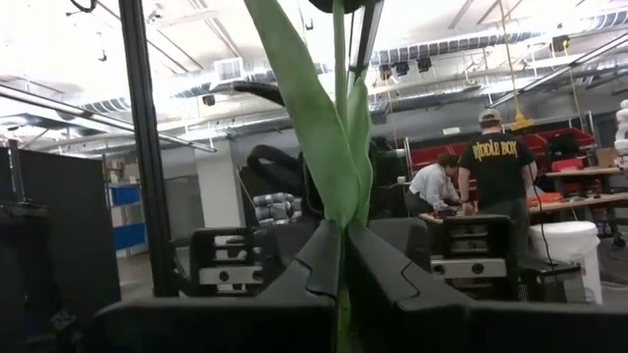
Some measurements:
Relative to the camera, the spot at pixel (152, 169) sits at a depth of 2 ft.
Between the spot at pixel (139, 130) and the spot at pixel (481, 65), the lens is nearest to the spot at pixel (139, 130).
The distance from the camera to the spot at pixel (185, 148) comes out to 16 ft.
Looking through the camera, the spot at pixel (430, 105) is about 16 ft away.
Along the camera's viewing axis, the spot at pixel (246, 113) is 16 ft out.
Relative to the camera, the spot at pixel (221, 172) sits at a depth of 16 ft.
